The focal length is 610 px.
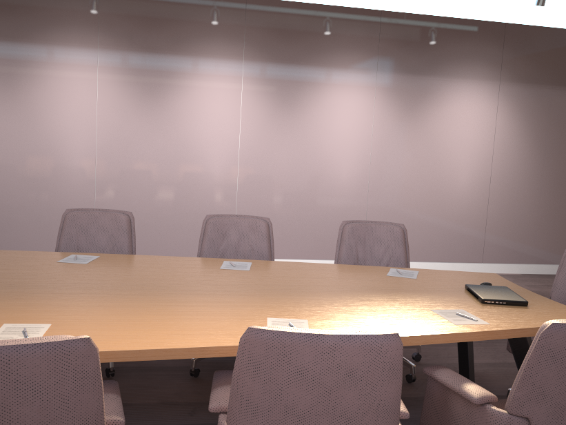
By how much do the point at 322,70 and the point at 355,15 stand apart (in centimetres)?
73

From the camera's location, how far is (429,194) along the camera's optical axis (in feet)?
24.3

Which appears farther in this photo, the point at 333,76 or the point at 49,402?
the point at 333,76

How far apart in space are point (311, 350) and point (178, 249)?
5.33 m

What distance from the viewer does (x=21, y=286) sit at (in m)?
2.82

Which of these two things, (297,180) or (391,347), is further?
(297,180)

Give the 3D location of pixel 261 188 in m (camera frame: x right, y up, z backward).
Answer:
(-0.25, 0.28, -7.00)

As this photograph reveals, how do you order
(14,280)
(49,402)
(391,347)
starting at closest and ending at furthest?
(49,402) → (391,347) → (14,280)

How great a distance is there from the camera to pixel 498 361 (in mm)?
4417

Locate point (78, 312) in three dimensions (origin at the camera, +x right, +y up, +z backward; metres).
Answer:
(-0.83, -0.41, -2.48)

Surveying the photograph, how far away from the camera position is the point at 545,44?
24.4 ft

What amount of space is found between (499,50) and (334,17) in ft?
6.76

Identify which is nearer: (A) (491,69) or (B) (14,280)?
(B) (14,280)

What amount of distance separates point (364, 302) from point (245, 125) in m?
4.30

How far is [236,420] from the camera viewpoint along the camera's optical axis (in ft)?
6.12

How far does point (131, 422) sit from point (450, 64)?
224 inches

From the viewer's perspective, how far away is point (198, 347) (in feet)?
7.05

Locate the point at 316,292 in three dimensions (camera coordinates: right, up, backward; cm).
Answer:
(17, -40, -304)

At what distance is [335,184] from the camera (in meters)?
7.16

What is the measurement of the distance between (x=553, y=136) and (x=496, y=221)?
4.13ft

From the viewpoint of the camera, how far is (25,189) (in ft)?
21.4

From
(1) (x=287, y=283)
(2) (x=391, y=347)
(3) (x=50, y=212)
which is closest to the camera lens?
(2) (x=391, y=347)

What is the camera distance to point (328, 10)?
690 cm
